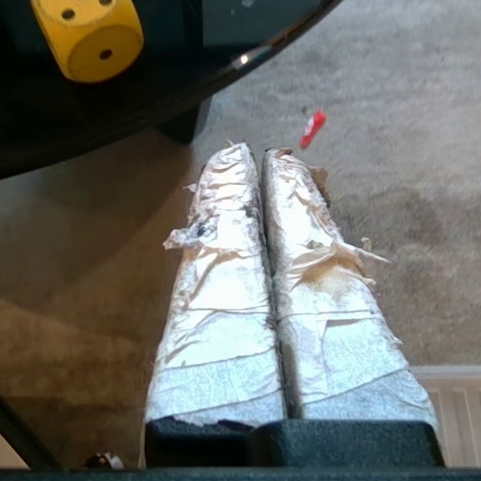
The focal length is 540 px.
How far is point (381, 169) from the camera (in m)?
0.79
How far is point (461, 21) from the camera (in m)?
0.90
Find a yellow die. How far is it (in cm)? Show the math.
Location: (88, 22)
Endpoints: (46, 41), (132, 1)
Apparent size = √((132 − 46)² + (41 − 1)²) = 95 px
True size ≈ 5.3 cm
Depth = focal length × true size ÷ apparent size = 540 × 5.3 ÷ 95 = 30.1 cm
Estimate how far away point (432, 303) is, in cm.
71.5
